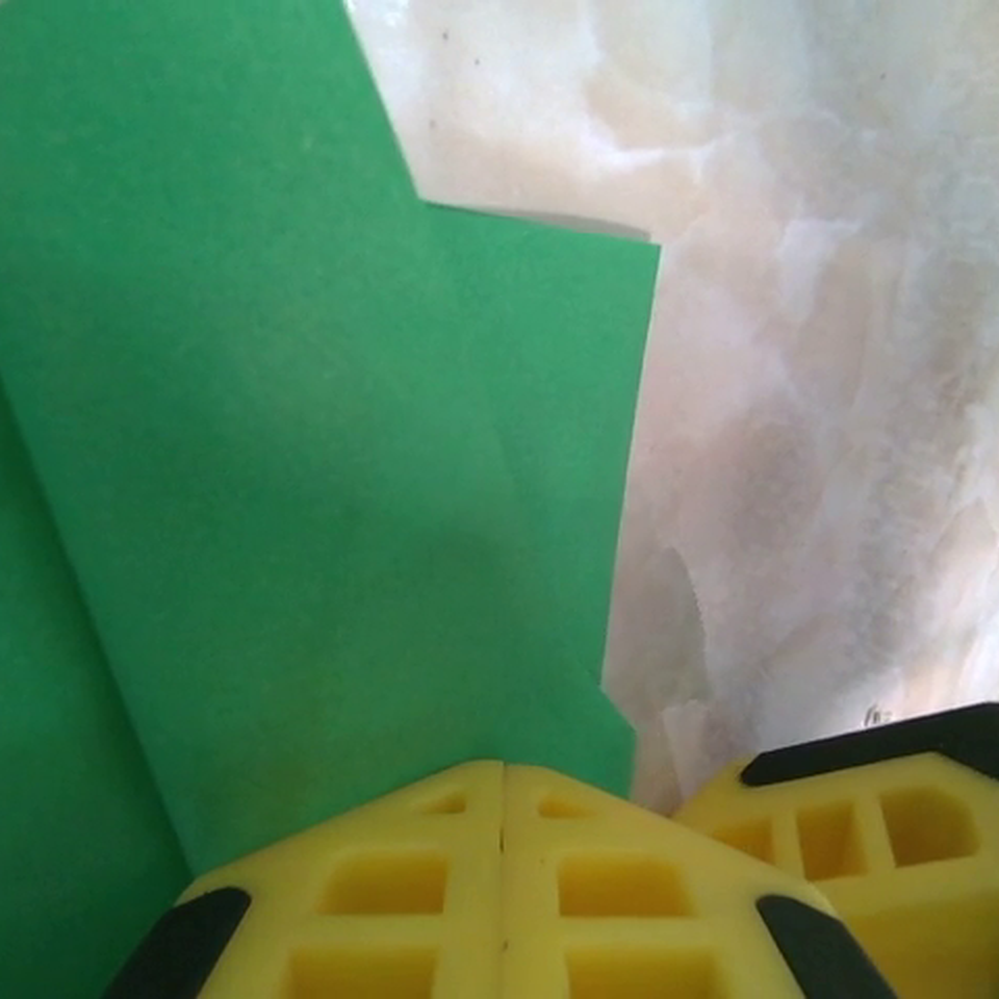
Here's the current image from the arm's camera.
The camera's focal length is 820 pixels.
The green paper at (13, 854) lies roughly 2.0 in from the fingertips.
